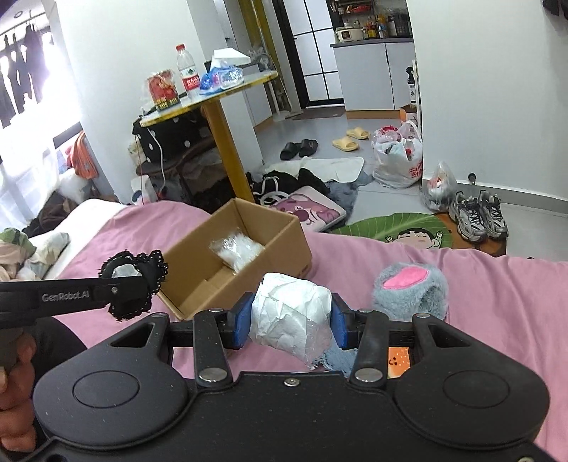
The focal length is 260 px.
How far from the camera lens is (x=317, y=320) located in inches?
4.46

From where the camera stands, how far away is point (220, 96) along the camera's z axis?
68.1 cm

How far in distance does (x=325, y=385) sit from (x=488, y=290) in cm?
34.0

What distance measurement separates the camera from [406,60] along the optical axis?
170.8 cm

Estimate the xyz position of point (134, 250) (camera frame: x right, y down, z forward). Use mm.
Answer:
(-399, 39, 585)

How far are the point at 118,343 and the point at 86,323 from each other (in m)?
0.539

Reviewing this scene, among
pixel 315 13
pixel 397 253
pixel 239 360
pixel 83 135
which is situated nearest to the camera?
pixel 239 360

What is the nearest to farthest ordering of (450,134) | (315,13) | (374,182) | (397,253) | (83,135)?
1. (397,253)
2. (450,134)
3. (374,182)
4. (83,135)
5. (315,13)

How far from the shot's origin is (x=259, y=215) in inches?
16.31

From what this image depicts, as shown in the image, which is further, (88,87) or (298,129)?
(298,129)

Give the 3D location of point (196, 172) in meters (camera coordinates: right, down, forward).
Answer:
(-0.607, -0.395, 1.589)

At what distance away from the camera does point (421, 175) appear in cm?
123.6

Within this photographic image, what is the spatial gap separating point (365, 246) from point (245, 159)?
59.72 inches

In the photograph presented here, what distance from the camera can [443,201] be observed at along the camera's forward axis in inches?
40.83

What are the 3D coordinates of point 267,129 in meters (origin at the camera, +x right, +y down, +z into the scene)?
(-0.256, -1.120, 2.661)

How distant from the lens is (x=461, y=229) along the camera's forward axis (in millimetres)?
931

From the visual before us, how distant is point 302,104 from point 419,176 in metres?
2.220

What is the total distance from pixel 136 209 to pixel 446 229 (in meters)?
1.163

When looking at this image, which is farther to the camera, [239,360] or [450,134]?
[450,134]

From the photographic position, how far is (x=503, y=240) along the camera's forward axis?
0.842m

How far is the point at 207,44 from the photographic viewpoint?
1.231 meters

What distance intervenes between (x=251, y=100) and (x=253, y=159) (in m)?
1.089

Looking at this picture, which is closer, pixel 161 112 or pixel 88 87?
pixel 161 112
